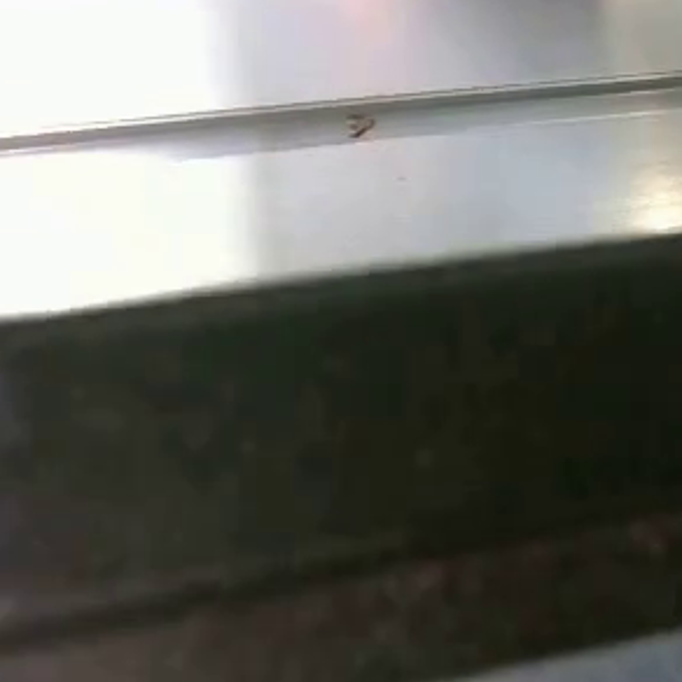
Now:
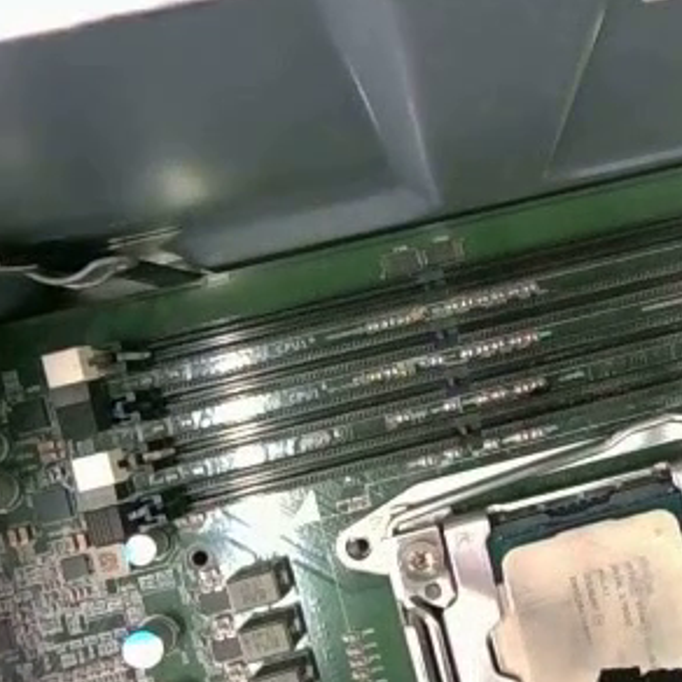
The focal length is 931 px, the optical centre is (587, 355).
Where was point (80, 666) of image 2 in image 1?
out of view
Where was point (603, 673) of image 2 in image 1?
out of view
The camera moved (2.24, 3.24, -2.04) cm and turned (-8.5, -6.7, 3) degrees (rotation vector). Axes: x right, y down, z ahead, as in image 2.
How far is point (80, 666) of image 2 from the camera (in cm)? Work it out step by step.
Match in image 1: out of view, so can't triangulate
Depth by eye ~ 18.9 cm
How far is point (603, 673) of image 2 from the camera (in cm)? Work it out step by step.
Match in image 1: out of view, so can't triangulate
Depth by eye ~ 15.6 cm
